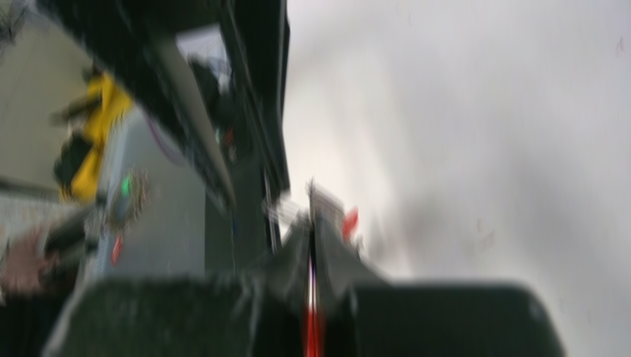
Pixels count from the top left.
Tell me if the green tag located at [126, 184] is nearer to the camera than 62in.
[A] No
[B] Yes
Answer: [B] Yes
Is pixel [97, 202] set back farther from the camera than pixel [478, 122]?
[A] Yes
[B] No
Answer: [A] Yes
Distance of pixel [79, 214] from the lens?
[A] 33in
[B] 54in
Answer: [A] 33in
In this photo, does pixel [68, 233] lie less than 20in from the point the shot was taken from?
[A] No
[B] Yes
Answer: [A] No
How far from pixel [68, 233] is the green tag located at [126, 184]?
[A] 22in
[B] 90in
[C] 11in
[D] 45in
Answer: [C] 11in
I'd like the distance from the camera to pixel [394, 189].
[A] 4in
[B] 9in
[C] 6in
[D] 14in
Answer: [D] 14in
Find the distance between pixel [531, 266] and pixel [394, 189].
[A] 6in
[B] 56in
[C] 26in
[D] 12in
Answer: [A] 6in
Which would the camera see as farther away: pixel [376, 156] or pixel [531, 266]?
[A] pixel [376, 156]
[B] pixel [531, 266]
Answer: [A] pixel [376, 156]
